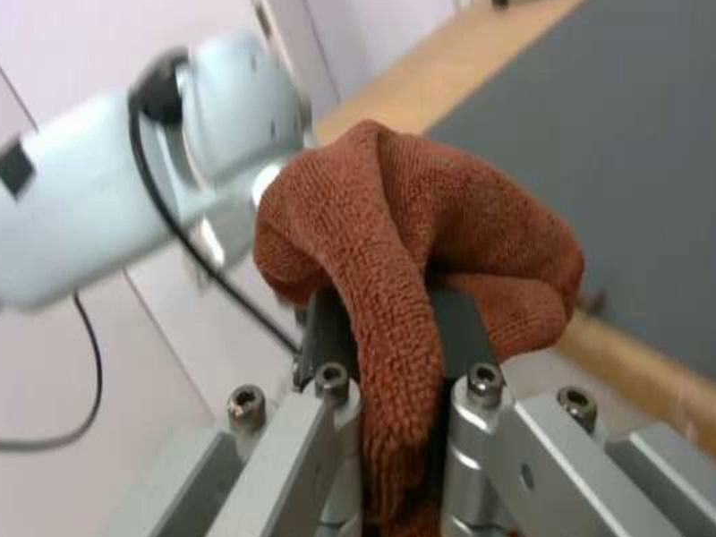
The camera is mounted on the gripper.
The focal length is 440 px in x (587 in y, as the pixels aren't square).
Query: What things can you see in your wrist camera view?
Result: I can see a reddish-brown cloth, gripper fingers, part of a pale robot arm, black cables, and a dark grey surface with a wooden edge.
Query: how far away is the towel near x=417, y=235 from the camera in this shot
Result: 12.9 cm
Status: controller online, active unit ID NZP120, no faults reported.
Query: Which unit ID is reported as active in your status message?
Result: The active unit ID is NZP120.
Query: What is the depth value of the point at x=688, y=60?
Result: 36.8 cm
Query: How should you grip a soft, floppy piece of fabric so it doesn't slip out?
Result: Pinch a thick fold firmly.
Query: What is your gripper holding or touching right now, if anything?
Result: It is holding a reddish-brown cloth between its fingers.
